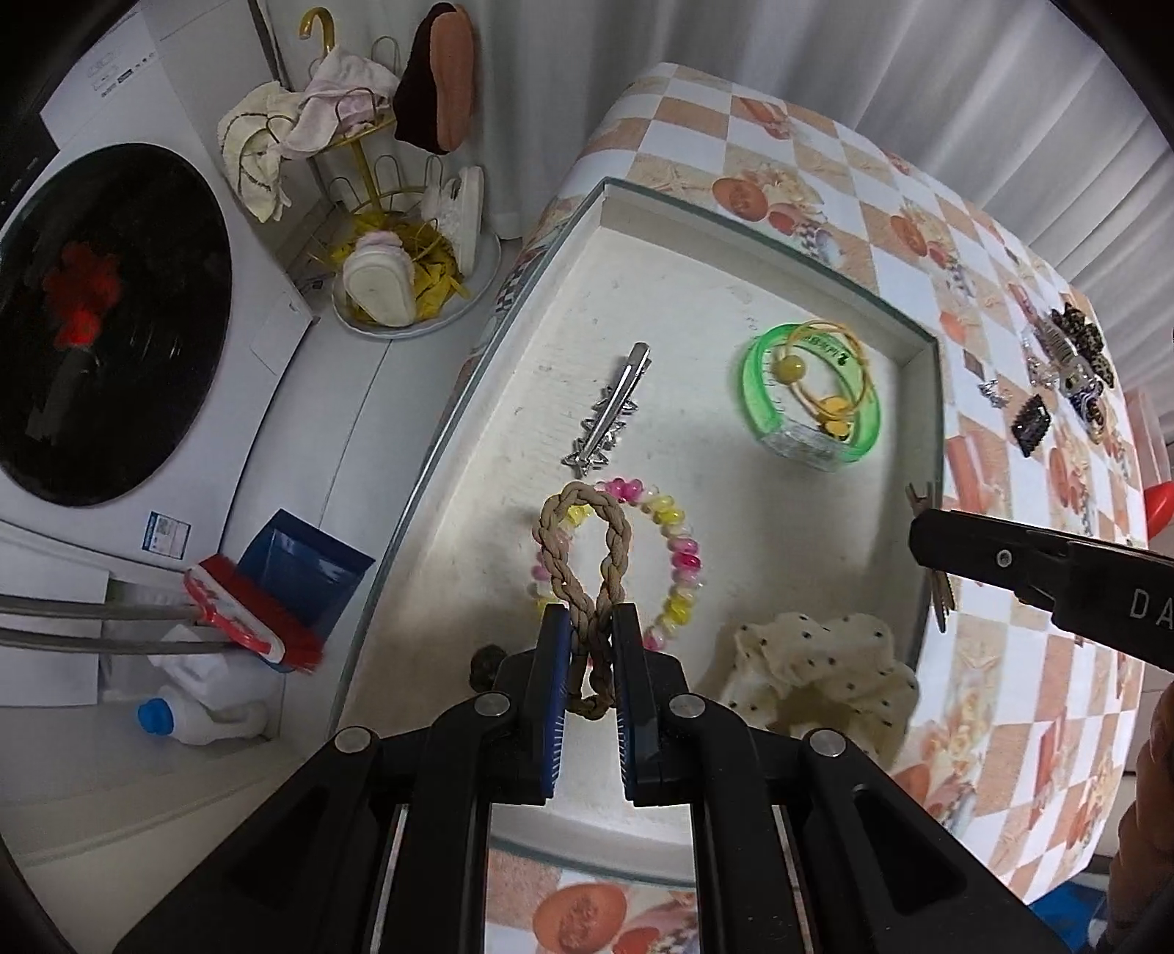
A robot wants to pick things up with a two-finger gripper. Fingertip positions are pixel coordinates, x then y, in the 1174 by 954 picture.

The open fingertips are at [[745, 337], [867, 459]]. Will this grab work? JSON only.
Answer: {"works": true}

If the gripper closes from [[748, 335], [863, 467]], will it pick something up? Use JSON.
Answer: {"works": true}

